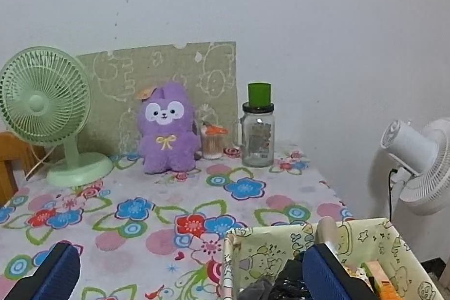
Would getting the fluffy purple plush toy near <169, 143> to the pale yellow printed fabric box near <253, 253> involve moving it closer to the camera or farther from the camera? -> Closer
Compared with the pale yellow printed fabric box near <253, 253>, is the fluffy purple plush toy near <169, 143> further right or left in the photo? -> Left
The pale yellow printed fabric box near <253, 253> remains still. In the picture, must the fluffy purple plush toy near <169, 143> travel down or up to get to it? -> Down
For grasp planning: is the width of the fluffy purple plush toy near <169, 143> more than 0.2m? Write 1 for yes and 0 for no. -> 0
